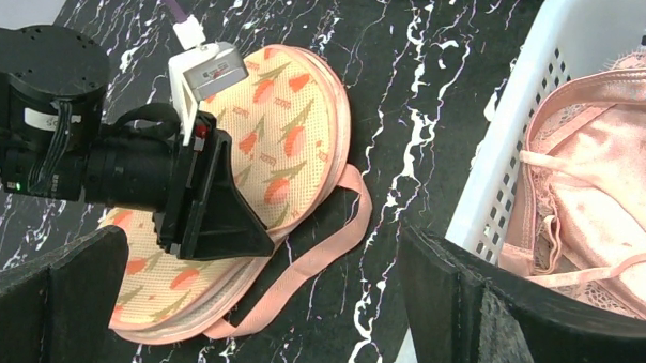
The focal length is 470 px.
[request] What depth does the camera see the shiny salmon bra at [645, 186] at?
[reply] 22.7 cm
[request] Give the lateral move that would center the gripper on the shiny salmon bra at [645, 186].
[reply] 18.7 cm to the right
